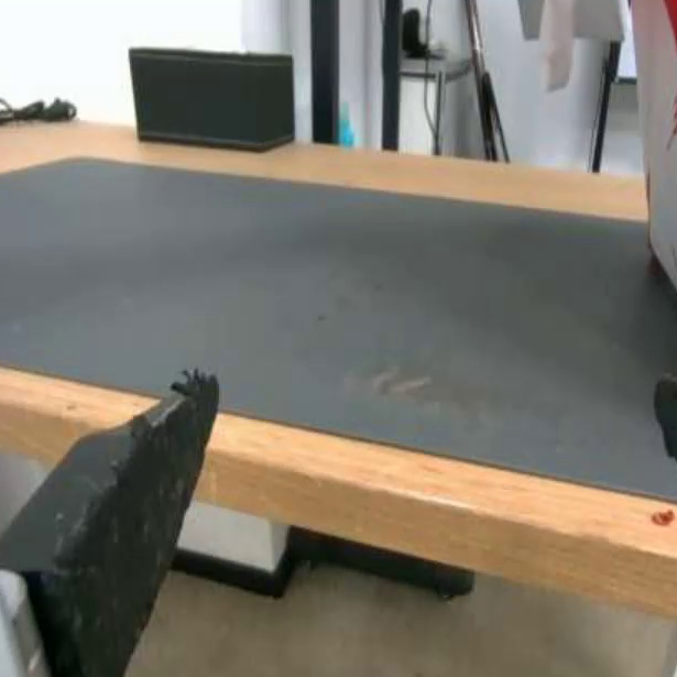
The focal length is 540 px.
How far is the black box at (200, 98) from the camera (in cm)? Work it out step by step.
Actual span ≈ 22.6 cm
Opposite edges: (133, 95), (292, 104)
Span in pixels = √((292 − 133)² + (104 − 95)²) = 159 px
Depth = focal length × actual span / span in pixels = 540 × 22.6 / 159 = 76.8 cm
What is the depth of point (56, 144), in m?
0.747
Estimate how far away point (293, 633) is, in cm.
114.9
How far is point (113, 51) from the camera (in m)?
0.890
